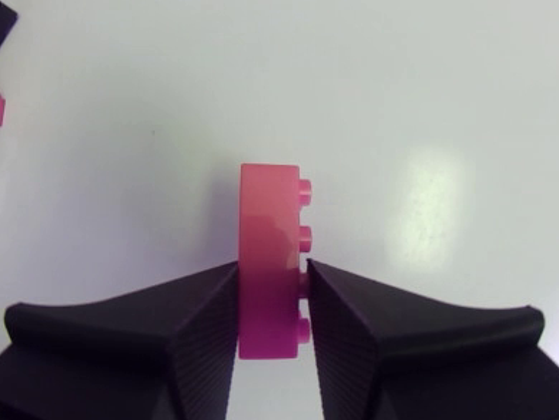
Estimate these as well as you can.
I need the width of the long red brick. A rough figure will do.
23 mm.
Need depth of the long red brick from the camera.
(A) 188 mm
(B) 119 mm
B
